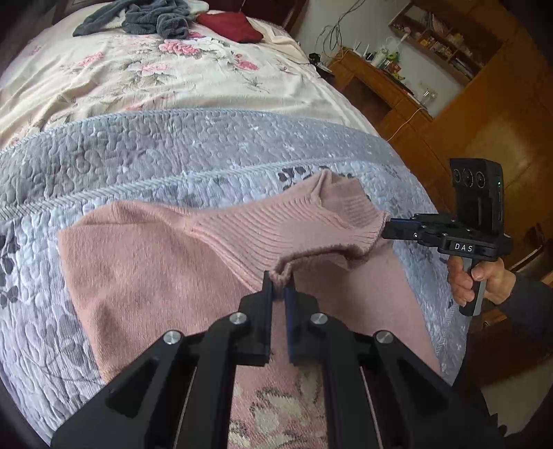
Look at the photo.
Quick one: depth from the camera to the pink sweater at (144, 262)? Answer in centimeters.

It's 18.1 cm away.

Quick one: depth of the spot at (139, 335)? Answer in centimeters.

It's 14.2 cm away.

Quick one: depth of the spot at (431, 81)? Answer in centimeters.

It's 140.3 cm away.

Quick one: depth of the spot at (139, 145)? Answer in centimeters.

It's 26.4 cm away.

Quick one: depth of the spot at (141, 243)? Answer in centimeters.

It's 18.7 cm away.

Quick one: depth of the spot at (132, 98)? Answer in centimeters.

It's 26.3 cm away.

